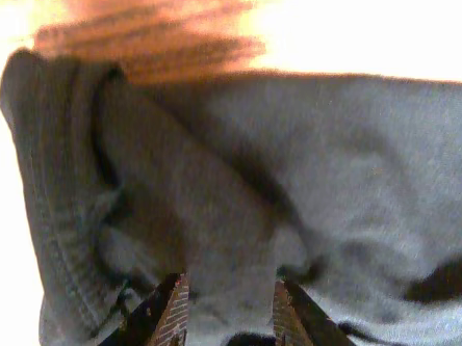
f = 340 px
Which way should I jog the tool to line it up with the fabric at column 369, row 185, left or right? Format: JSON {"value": "right"}
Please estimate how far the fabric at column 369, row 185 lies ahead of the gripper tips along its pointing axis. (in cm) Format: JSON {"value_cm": 3.8}
